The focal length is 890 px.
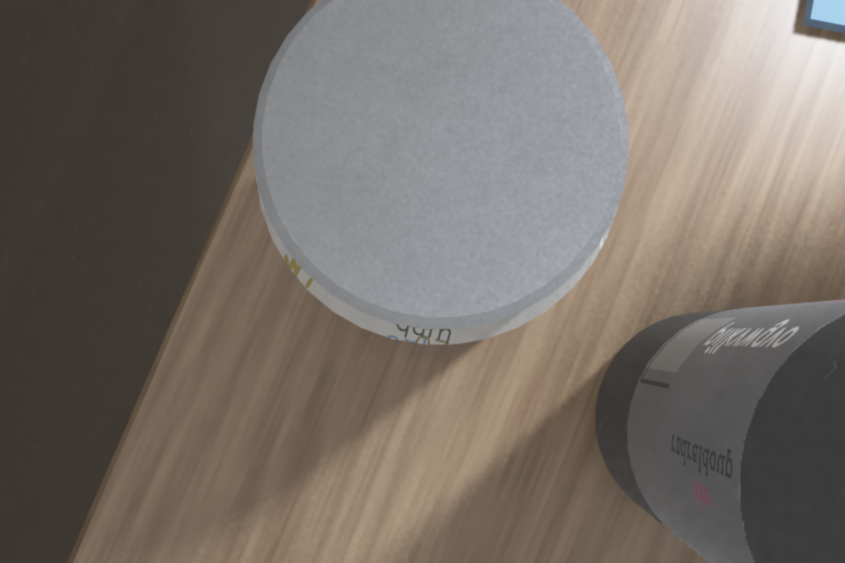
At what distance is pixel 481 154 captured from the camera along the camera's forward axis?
157 millimetres

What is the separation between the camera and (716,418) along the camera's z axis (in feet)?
0.494

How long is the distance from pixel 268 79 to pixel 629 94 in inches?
5.17

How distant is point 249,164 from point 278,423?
0.074 meters

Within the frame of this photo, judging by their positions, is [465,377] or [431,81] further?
[465,377]

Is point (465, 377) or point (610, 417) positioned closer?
point (610, 417)

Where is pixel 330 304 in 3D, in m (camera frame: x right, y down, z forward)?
(-0.018, 0.005, 0.175)

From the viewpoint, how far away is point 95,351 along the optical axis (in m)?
0.709

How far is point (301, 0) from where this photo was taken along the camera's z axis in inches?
34.33

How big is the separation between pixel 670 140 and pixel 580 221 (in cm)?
11.2

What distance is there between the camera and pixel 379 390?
251mm

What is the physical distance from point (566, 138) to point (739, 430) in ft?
0.187

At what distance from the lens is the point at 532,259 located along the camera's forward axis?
156mm

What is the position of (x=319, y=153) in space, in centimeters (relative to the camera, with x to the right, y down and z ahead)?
(-1.8, -2.3, 15.7)

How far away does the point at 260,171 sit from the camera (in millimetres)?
158

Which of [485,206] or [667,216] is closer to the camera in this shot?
[485,206]

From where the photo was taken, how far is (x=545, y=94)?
0.157 m
